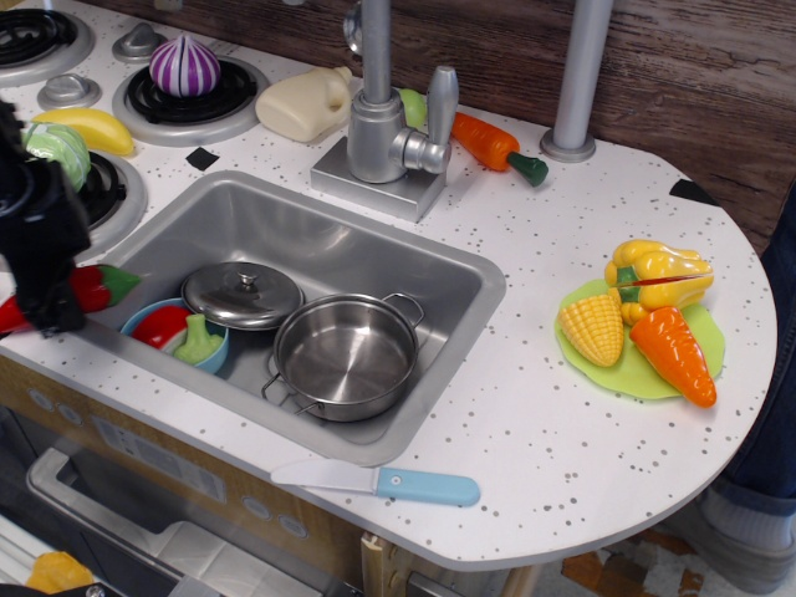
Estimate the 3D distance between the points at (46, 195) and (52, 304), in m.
0.07
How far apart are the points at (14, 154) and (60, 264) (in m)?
0.07
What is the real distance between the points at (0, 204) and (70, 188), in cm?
3.8
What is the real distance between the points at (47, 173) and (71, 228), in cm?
3.2
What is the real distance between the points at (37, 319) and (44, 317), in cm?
0.3
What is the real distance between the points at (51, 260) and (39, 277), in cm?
1.3
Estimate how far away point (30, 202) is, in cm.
39.4
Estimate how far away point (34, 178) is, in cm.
40.2
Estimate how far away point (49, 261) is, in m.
0.42
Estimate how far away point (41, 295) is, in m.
0.41
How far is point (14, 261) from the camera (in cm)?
42.2
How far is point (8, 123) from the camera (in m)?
0.38
